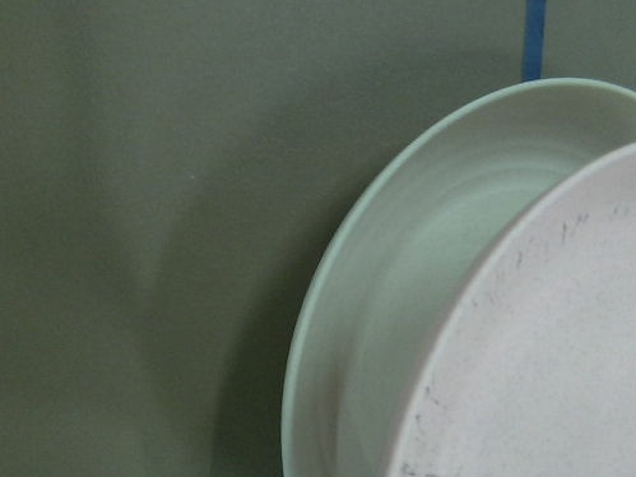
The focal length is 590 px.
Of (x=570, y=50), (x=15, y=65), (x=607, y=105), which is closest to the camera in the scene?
(x=15, y=65)

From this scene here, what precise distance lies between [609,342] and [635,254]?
3.0 cm

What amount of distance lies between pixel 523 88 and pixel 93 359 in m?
0.164

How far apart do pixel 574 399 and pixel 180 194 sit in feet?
0.465

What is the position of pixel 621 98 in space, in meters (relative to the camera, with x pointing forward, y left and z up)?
(0.216, -0.111, 0.051)

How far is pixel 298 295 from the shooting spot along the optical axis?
0.202 metres

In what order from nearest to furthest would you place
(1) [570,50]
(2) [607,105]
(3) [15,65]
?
(3) [15,65] → (2) [607,105] → (1) [570,50]

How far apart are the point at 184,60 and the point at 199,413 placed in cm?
11.1

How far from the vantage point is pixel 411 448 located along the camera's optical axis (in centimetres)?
16.7

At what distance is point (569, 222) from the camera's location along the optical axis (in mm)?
174

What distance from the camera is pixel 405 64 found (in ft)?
0.687

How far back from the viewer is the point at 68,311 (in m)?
0.175

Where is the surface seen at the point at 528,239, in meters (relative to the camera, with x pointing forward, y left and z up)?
(0.170, -0.060, 0.000)

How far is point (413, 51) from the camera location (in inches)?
8.28

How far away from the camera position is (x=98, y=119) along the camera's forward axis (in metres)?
0.173

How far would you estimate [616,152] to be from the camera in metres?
0.166

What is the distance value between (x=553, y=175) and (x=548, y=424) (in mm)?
93

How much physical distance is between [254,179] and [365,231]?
41 millimetres

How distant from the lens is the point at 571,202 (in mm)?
169

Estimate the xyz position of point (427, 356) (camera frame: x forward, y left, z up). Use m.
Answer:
(0.150, -0.028, -0.030)

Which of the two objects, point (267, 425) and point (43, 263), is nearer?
point (43, 263)

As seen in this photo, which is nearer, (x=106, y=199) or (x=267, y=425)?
(x=106, y=199)

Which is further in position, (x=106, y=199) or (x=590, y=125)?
(x=590, y=125)
